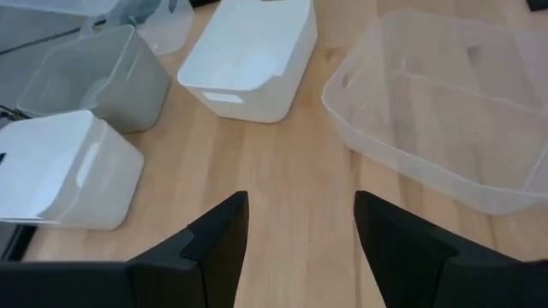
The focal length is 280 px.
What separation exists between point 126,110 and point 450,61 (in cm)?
44.4

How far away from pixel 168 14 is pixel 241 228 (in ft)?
2.142

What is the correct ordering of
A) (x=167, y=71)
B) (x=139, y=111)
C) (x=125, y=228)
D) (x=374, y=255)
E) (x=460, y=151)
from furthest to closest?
(x=167, y=71)
(x=139, y=111)
(x=125, y=228)
(x=460, y=151)
(x=374, y=255)

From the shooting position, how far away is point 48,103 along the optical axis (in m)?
0.467

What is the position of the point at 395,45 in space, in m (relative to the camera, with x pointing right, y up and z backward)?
(0.142, 0.134, -0.330)

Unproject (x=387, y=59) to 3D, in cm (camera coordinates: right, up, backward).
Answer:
(14.5, 12.8, -36.0)

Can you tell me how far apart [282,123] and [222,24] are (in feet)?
0.602

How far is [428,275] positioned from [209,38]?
408 millimetres

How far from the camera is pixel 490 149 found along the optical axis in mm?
273

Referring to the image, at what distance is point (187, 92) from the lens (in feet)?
1.543

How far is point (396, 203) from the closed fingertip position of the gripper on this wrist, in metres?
0.206

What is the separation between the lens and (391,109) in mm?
328

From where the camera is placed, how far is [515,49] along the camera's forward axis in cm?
31.2

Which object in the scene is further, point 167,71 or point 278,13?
point 167,71

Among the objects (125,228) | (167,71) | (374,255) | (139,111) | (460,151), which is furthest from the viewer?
(167,71)

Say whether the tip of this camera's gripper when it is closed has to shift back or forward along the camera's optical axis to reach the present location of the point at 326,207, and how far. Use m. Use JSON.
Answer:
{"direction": "forward", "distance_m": 0.193}

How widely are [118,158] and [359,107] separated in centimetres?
32.8

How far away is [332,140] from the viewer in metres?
0.337

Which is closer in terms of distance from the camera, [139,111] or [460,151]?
[460,151]

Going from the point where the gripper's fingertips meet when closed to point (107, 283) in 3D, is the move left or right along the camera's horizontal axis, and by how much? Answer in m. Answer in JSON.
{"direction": "left", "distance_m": 0.032}

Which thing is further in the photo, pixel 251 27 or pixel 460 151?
pixel 251 27

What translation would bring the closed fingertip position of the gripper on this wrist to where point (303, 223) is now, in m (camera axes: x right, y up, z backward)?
(0.019, -0.054, -0.193)

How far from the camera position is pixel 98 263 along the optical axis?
0.117ft

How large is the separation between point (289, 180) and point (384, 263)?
250mm

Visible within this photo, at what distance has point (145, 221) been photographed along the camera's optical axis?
14.86 inches

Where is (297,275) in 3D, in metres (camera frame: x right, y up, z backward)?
(0.021, -0.120, -0.281)

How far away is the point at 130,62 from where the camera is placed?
40.3 cm
